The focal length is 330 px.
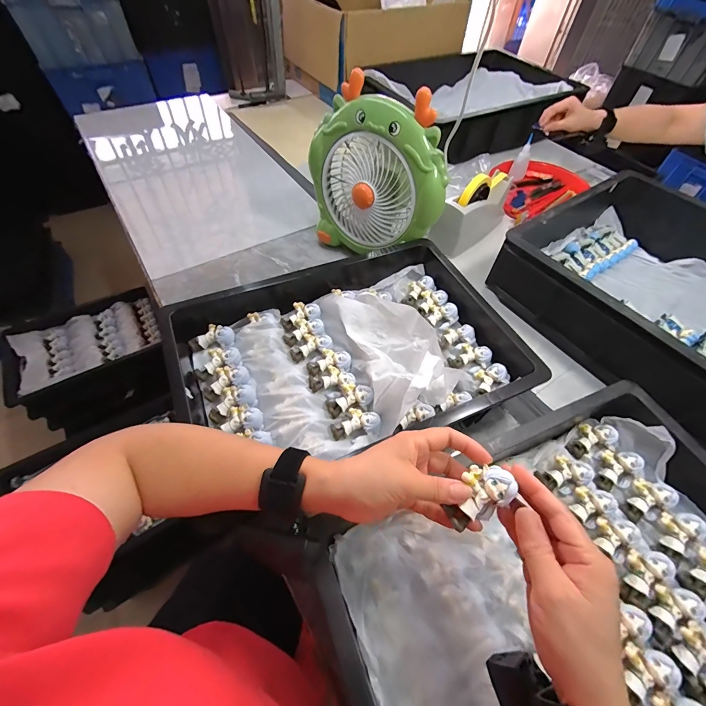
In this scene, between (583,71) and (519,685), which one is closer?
(519,685)

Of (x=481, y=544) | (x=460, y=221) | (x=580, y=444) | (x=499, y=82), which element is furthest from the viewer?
(x=499, y=82)

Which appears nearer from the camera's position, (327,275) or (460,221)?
(327,275)

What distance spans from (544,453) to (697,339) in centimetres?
37.9

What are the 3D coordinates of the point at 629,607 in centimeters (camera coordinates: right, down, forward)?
(27.1, 25.0, 32.5)

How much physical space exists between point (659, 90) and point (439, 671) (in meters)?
2.491

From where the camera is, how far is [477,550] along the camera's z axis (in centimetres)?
36.6

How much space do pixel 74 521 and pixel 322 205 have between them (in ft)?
1.949

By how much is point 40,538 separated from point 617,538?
51.6 centimetres

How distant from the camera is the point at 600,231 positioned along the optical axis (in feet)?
2.323

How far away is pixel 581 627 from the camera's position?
0.689 feet

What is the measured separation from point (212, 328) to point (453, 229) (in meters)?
0.480

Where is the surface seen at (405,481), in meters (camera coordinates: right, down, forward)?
(0.041, 0.101, 0.261)

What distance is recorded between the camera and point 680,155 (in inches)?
63.36

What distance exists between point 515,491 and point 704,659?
0.260 meters

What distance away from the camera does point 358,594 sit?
0.337 metres

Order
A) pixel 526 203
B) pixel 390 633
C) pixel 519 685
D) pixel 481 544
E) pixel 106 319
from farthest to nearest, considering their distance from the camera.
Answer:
pixel 106 319 > pixel 526 203 > pixel 481 544 > pixel 390 633 > pixel 519 685

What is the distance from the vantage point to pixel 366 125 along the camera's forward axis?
0.496 metres

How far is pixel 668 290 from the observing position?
2.072 ft

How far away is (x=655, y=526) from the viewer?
1.278 ft

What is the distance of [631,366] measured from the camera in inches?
20.40

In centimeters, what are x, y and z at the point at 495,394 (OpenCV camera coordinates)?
(17.6, 5.1, 41.2)

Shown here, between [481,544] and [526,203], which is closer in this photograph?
[481,544]
